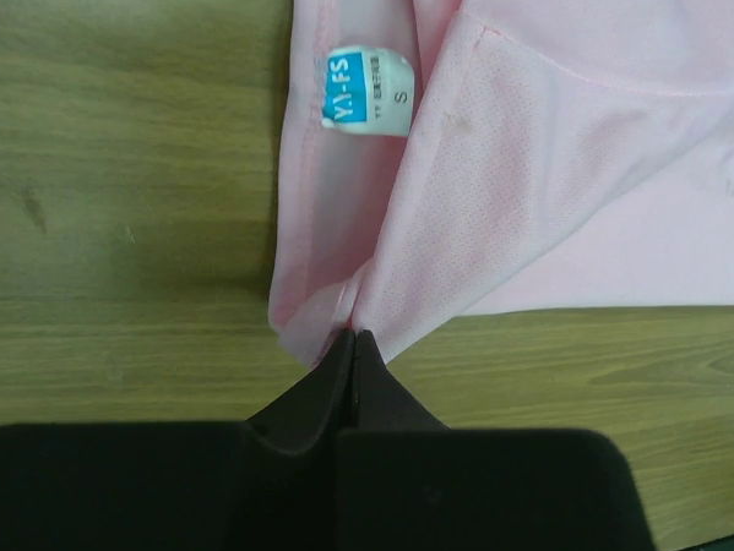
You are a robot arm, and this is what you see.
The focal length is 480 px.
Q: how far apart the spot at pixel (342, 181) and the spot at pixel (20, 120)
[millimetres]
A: ~93 millimetres
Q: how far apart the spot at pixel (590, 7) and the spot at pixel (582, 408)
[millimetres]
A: ~201 millimetres
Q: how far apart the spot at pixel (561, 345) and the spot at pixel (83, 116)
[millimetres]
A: ~222 millimetres
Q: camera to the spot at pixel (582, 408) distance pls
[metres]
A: ~0.267 metres
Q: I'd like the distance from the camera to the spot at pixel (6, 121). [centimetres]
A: ~13.0 centimetres
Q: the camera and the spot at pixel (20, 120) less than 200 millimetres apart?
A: Yep
